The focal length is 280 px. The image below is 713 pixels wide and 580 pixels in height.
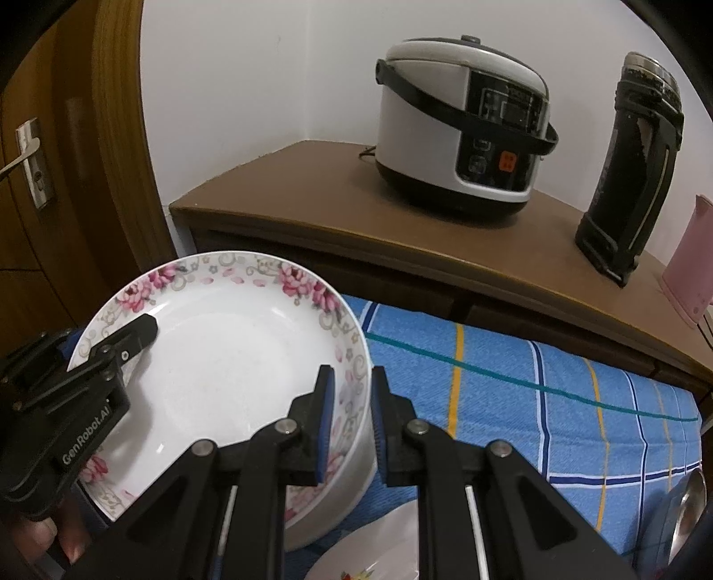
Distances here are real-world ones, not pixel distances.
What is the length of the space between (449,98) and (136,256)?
1.239 ft

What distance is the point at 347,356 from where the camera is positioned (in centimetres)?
13.0

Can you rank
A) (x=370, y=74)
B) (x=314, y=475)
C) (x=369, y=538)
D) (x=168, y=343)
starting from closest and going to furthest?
(x=314, y=475), (x=369, y=538), (x=168, y=343), (x=370, y=74)

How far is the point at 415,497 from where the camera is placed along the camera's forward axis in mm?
128

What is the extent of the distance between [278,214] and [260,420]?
205 millimetres

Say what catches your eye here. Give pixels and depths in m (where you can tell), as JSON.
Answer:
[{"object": "white rice cooker", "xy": [455, 130], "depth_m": 0.198}, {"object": "black flask", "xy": [633, 170]}, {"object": "pink container", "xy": [691, 263]}]

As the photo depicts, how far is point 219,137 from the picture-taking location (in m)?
0.320

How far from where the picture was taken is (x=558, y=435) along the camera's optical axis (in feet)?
0.476

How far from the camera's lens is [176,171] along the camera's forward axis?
0.275 metres

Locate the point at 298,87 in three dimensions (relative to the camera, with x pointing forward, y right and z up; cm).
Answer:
(43.4, -10.1, 45.7)

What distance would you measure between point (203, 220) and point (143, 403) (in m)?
0.237

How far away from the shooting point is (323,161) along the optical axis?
408mm

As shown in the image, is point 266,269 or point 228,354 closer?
point 228,354

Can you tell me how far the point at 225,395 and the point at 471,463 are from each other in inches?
4.71

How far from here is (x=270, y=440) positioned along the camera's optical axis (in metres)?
0.069

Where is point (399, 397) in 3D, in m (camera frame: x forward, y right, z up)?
(0.096, 0.019, -0.034)

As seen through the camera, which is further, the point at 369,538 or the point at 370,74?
the point at 370,74

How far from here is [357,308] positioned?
23.4 cm
